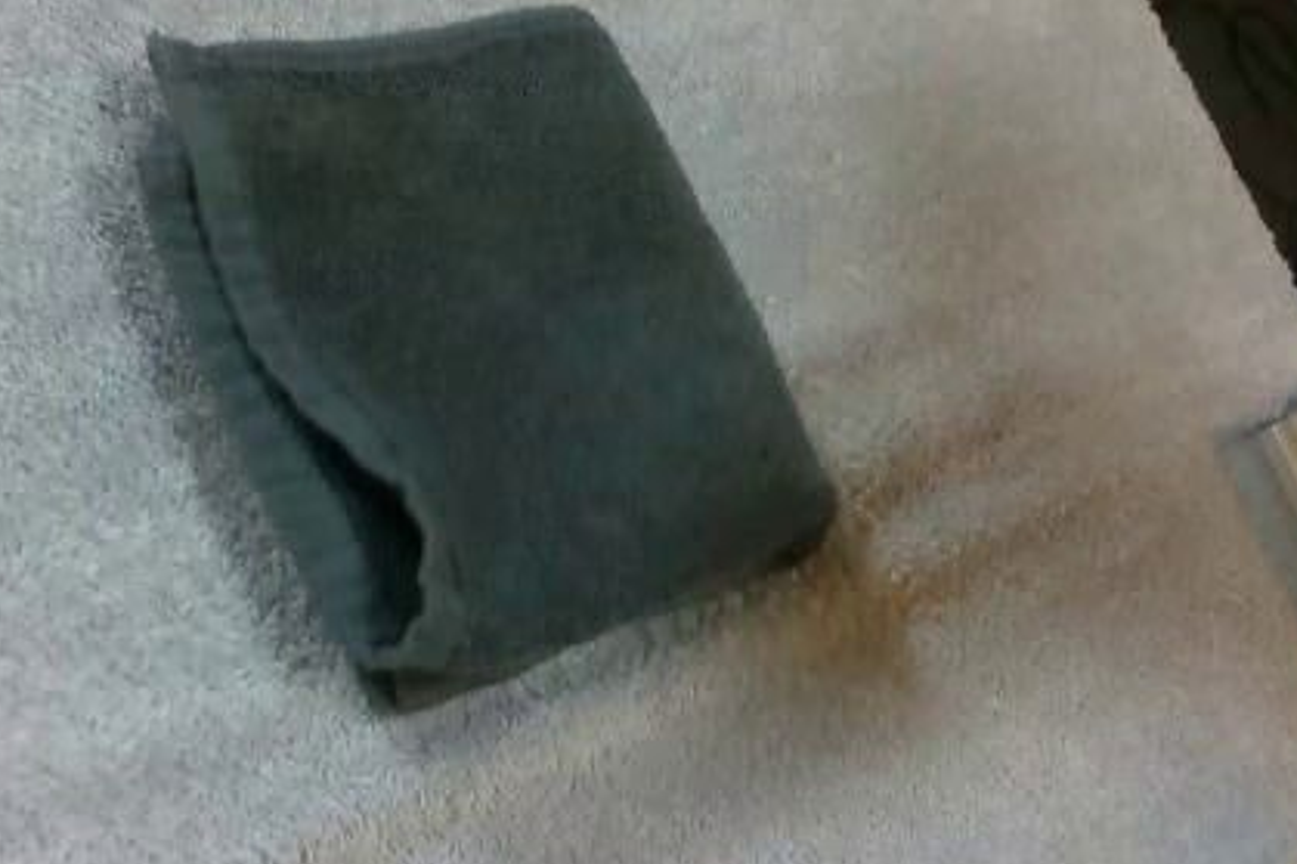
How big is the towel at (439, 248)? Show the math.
True size ~ 15.6 cm
Endpoints: (350, 42), (604, 627)
Size in pixels = sqrt((604 - 350)**2 + (627 - 42)**2) = 638 px
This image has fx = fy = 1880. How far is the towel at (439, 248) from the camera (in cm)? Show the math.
Distance = focal length * true size / size in pixels = 1880 * 15.6 / 638 = 46.0 cm
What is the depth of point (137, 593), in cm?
38.9
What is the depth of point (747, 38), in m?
0.56
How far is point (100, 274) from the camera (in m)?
0.41
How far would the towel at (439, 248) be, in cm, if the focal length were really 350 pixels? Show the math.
Distance = focal length * true size / size in pixels = 350 * 15.6 / 638 = 8.6 cm
